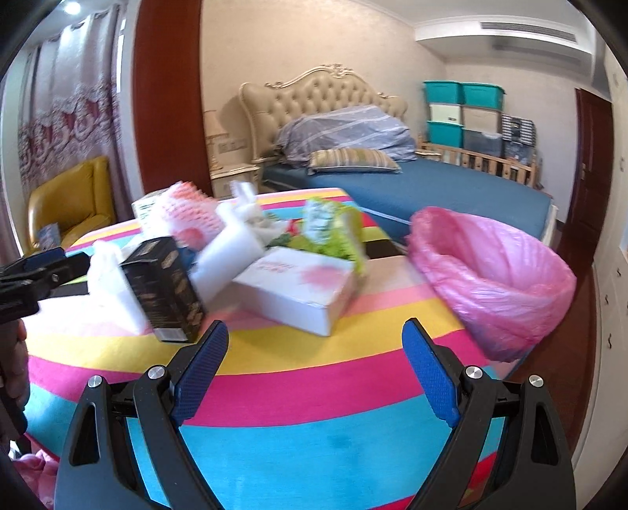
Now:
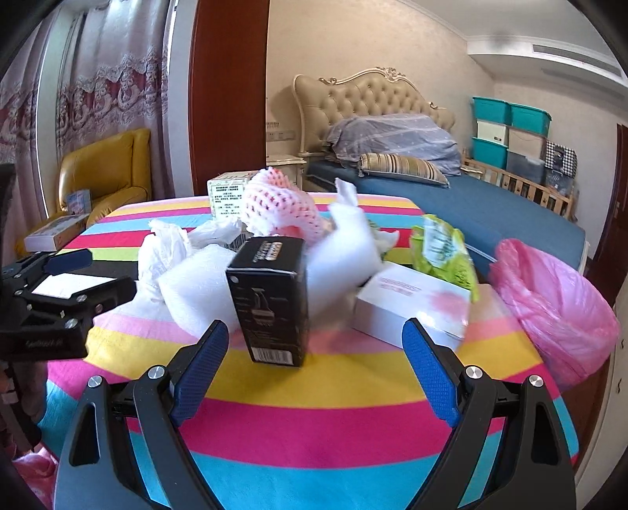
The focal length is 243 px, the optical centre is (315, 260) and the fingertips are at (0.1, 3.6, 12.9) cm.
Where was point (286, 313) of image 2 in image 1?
[160, 293]
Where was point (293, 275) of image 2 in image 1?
[154, 262]
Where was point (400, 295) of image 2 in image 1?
[272, 274]
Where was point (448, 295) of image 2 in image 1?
[326, 269]
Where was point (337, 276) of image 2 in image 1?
[222, 264]
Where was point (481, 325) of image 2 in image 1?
[378, 296]
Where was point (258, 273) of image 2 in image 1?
[134, 264]
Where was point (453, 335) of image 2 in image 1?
[317, 304]
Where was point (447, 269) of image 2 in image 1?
[331, 244]
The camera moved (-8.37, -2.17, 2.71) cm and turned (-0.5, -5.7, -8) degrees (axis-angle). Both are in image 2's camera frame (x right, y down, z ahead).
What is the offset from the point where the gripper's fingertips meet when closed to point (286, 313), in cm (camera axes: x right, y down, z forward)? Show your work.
Same point in image 1: (160, 293)
Lens distortion: too large to triangulate
Depth ≈ 13.5 cm
Right of the camera = (x - centre x) * depth / focal length = (286 - 315) * 13.5 / 243 = -1.6 cm
Down from the camera = (y - centre y) * depth / focal length = (313 - 260) * 13.5 / 243 = 2.9 cm
Offset = (right, down, depth) - fingertips = (-1.6, 2.9, 13.5) - (0.1, 3.6, 12.9) = (-1.7, -0.7, 0.6) cm
Is that point where the fingertips would close? maybe
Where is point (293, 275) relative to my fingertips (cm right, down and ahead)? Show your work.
Same point in image 1: (154, 262)
Lens distortion: too large to triangulate
Depth ≈ 12.3 cm
Right of the camera = (x - centre x) * depth / focal length = (293 - 315) * 12.3 / 243 = -1.1 cm
Down from the camera = (y - centre y) * depth / focal length = (275 - 260) * 12.3 / 243 = 0.8 cm
Offset = (right, down, depth) - fingertips = (-1.1, 0.8, 12.3) - (0.1, 3.6, 12.9) = (-1.2, -2.8, -0.6) cm
Is that point where the fingertips would close? no
